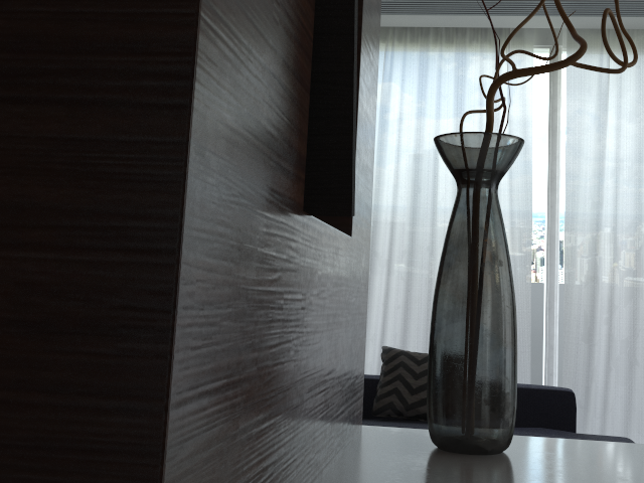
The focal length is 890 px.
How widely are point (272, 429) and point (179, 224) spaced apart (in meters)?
0.24

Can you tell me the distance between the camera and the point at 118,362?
0.39 m

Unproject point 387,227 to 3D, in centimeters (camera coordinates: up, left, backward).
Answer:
(8, -40, -537)

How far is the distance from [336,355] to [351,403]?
0.14 meters

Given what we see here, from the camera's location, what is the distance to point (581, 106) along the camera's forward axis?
515 centimetres

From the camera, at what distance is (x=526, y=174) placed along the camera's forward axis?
17.1ft

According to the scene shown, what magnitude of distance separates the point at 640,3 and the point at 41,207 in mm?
4780

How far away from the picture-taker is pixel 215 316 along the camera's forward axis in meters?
0.45

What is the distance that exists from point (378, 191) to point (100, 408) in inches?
195

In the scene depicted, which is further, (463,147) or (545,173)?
(545,173)

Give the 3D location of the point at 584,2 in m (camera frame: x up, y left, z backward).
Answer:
(1.29, -1.42, -4.65)

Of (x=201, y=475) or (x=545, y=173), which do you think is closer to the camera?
(x=201, y=475)

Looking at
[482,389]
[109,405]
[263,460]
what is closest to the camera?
[109,405]

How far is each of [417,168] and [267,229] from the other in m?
4.80

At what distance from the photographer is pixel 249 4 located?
0.48 metres

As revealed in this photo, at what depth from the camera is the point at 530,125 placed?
5.25 meters

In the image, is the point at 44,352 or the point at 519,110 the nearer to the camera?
the point at 44,352

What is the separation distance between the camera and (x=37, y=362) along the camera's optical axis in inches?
15.8

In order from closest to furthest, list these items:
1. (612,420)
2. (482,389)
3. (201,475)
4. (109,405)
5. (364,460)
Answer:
(109,405) → (201,475) → (364,460) → (612,420) → (482,389)

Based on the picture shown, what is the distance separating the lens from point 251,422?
0.54m

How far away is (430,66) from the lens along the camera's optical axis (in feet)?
17.7

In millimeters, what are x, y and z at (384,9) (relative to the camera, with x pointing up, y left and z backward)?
(1325, -358, -4978)

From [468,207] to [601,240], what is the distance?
0.80 metres
